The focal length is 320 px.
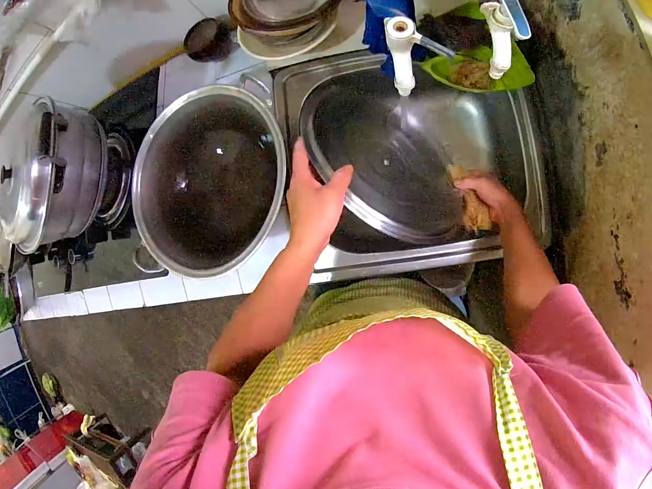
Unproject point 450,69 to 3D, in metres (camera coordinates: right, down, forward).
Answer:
(0.214, -0.331, 0.491)

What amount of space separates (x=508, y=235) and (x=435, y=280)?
585mm

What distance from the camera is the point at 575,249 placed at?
16.35 inches

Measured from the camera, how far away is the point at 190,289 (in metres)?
0.665

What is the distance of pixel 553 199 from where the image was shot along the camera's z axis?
1.498 feet

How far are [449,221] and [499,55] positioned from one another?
277 mm

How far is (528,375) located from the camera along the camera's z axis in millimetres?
169

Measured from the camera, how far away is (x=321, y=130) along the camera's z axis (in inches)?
19.15

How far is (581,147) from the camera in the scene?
34.7cm

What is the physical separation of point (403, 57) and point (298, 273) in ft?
0.895

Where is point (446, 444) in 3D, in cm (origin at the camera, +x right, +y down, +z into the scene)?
(6.8, 12.0, 15.2)

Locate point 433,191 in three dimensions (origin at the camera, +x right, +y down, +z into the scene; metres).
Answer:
(0.169, -0.086, 0.480)

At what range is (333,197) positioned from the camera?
35.3cm

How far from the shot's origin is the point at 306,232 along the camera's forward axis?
351mm

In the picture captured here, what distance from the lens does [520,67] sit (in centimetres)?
44.3

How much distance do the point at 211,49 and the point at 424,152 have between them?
487 mm
